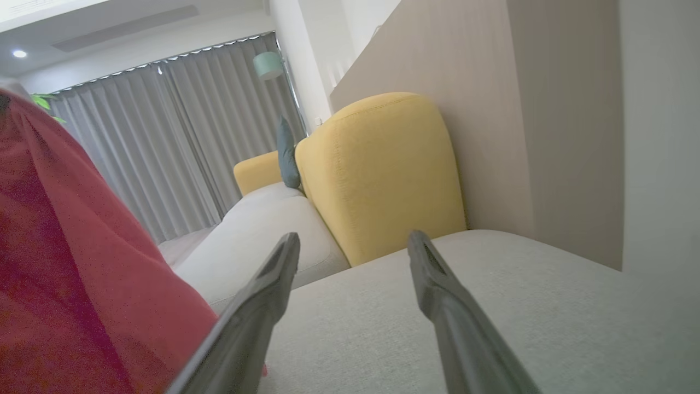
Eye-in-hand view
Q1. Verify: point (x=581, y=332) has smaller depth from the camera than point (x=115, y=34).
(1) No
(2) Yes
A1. (2)

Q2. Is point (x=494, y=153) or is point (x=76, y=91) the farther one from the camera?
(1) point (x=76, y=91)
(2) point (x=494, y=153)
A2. (1)

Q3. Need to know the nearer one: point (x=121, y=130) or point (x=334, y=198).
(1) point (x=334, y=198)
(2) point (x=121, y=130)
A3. (1)

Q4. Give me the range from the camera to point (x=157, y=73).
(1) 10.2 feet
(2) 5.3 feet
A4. (1)

